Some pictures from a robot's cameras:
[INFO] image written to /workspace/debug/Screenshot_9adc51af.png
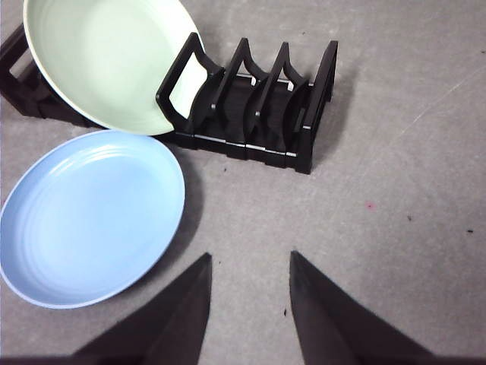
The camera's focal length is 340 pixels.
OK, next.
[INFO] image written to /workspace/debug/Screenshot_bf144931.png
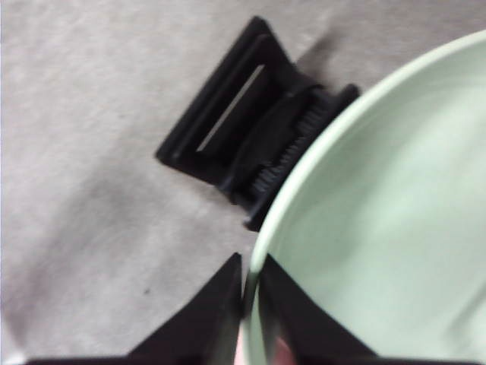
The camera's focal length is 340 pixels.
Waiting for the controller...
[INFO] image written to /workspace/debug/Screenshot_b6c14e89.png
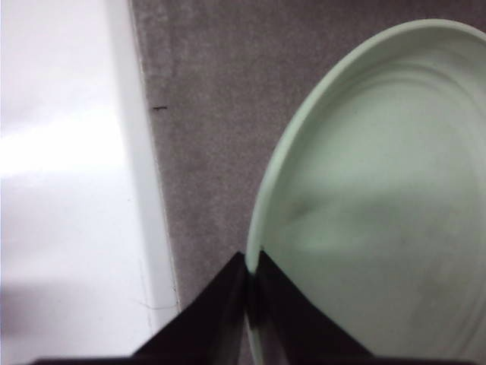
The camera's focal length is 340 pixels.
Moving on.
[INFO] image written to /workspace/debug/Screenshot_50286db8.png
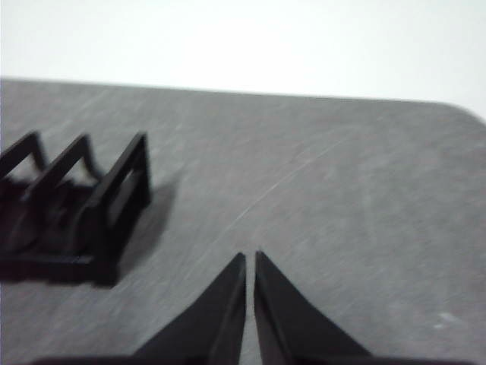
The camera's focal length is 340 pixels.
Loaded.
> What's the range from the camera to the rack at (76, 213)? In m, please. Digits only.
0.302
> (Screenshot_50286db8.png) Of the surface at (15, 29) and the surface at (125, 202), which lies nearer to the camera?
surface at (125, 202)
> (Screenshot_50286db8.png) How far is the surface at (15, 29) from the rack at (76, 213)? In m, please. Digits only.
0.553
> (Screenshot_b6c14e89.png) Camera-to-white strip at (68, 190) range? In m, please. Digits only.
0.210
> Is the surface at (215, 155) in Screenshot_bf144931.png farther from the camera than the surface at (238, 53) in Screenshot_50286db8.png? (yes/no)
no
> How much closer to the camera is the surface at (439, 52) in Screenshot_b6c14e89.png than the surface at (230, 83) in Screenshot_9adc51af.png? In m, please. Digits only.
0.229
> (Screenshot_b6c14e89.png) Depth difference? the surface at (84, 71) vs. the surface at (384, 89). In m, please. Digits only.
0.080
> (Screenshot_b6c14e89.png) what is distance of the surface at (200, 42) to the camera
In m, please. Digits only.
0.216
